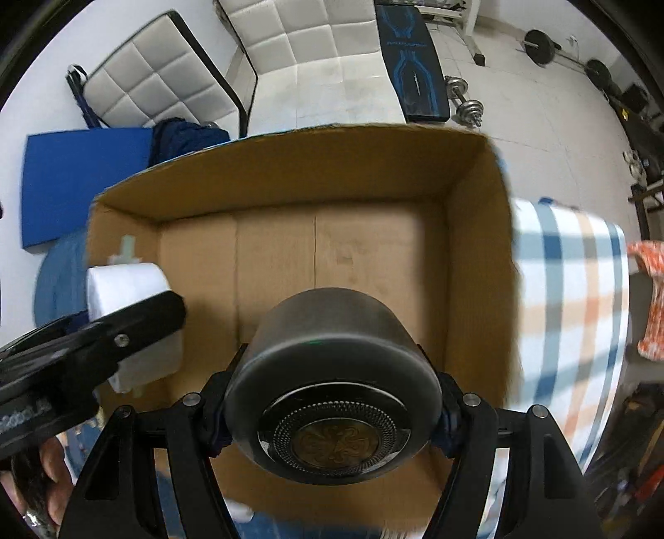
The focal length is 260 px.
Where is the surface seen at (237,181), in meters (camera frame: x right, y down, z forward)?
(-0.070, -0.075, 0.173)

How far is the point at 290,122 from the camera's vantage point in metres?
0.56

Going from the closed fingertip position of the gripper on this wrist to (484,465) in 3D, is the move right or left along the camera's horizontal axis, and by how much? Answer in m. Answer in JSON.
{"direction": "right", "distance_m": 0.036}

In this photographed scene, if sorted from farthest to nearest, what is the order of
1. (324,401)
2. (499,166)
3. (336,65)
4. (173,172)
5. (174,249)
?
1. (336,65)
2. (174,249)
3. (173,172)
4. (499,166)
5. (324,401)

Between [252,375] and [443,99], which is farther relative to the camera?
[443,99]

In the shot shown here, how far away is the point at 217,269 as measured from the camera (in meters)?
0.24

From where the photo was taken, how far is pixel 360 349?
63mm

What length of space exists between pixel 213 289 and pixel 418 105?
1024 millimetres

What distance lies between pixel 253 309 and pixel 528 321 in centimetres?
26.8

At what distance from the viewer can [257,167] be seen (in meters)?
0.15

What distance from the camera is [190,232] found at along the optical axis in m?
0.25

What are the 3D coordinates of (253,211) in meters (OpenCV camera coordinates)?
(-0.074, -0.068, 0.234)

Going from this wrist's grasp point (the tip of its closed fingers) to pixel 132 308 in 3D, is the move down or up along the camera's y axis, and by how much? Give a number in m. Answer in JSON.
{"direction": "up", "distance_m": 0.025}

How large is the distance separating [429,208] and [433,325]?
10.2 centimetres

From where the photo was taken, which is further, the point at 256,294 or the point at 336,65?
the point at 336,65

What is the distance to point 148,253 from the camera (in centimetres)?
23.1

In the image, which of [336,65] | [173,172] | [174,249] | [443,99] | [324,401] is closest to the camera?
[324,401]

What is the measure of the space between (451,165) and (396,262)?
95mm

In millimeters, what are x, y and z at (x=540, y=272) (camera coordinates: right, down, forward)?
(207, -9, 189)

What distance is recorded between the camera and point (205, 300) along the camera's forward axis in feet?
0.80

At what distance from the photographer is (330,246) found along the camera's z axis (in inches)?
8.74

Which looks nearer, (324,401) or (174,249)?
(324,401)

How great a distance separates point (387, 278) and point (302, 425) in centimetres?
16.5

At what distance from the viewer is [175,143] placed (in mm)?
528

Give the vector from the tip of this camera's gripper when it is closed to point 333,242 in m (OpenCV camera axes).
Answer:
(0.002, -0.070, 0.092)

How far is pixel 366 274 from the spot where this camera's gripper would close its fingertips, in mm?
102

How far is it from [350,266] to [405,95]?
98.8cm
